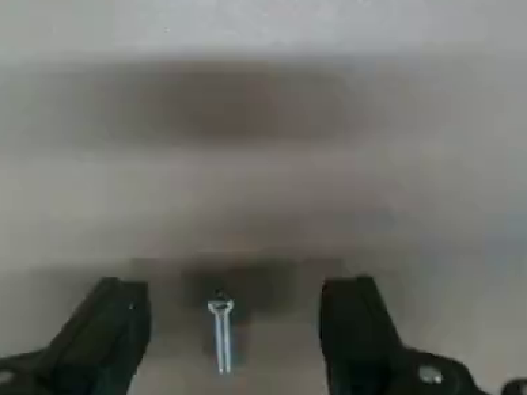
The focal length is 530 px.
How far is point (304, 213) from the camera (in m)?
0.177
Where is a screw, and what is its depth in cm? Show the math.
Pixel: (223, 331)
Endpoints: (220, 291), (220, 373)
Size in pixels = 373 - 291 = 82 px
Real size ≈ 3.0 cm
Distance = focal length * real size / size in pixels = 530 * 3.0 / 82 = 19.4 cm
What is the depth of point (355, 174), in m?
0.176
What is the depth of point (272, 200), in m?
0.176
